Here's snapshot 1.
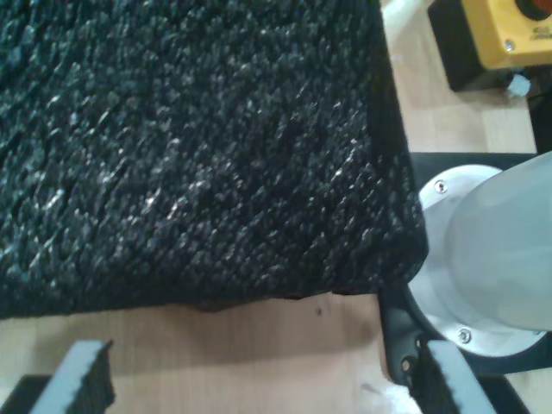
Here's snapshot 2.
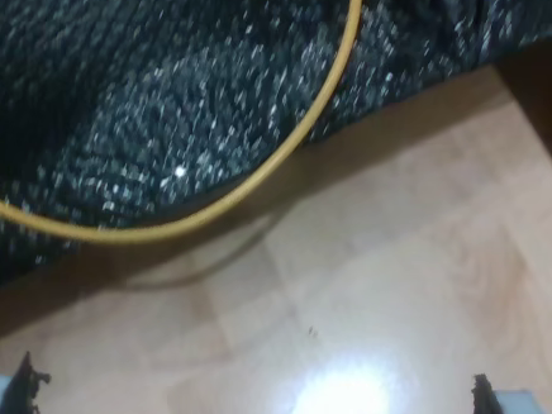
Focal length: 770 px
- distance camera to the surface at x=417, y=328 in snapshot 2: 40.8 cm.
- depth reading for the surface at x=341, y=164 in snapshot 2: 43.7 cm.
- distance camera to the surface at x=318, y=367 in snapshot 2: 40.2 cm.
